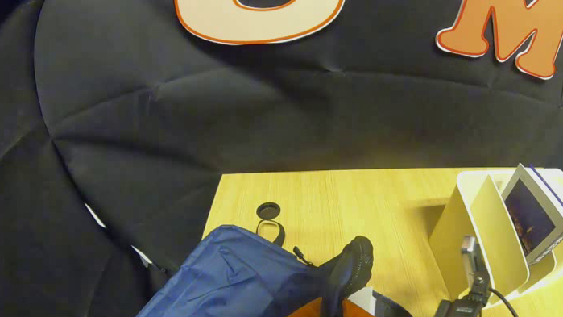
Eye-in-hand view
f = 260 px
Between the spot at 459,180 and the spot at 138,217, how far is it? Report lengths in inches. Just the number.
31.1

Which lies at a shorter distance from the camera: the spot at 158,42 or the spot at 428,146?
spot at 158,42

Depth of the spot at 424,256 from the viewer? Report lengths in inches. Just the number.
17.2

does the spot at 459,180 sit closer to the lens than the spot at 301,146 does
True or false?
True.

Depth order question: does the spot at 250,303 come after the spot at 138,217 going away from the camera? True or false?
False.

